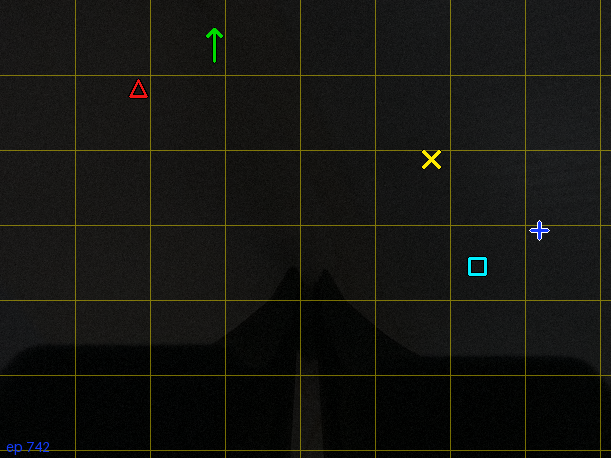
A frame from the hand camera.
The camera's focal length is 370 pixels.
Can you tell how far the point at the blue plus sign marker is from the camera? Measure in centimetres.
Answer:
Around 16.4 centimetres.
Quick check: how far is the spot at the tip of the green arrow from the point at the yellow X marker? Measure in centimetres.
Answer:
Around 10.9 centimetres.
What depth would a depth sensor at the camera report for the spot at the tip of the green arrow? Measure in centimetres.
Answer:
Around 15.6 centimetres.
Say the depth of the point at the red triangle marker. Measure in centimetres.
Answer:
Around 16.4 centimetres.
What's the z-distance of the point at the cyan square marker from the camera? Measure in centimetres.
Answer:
Around 17.9 centimetres.
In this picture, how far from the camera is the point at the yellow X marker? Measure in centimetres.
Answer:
Around 16.7 centimetres.
